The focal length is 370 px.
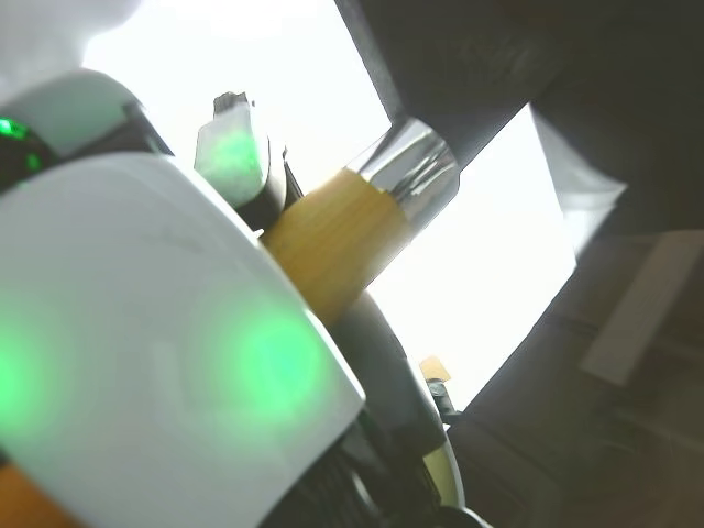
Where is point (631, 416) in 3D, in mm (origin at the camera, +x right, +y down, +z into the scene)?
(1354, 612, 1807)

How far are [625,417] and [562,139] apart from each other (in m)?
1.861

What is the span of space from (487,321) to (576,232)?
234 millimetres

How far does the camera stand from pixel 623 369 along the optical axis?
188.6 cm

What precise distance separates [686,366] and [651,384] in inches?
7.05

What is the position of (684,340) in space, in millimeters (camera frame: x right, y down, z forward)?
(1624, 225, 1803)

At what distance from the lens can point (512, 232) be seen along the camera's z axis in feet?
1.770

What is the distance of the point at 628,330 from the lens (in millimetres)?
1931

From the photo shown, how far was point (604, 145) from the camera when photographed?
54.6 cm

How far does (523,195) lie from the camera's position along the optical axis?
1.717ft

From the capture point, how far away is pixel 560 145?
1.743 ft

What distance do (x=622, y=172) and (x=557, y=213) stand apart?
13.2cm

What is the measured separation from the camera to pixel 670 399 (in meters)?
1.753

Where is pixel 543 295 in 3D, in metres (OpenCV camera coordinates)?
(0.313, -0.002, 0.638)

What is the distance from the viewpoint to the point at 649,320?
1.899 meters

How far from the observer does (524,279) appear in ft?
1.947
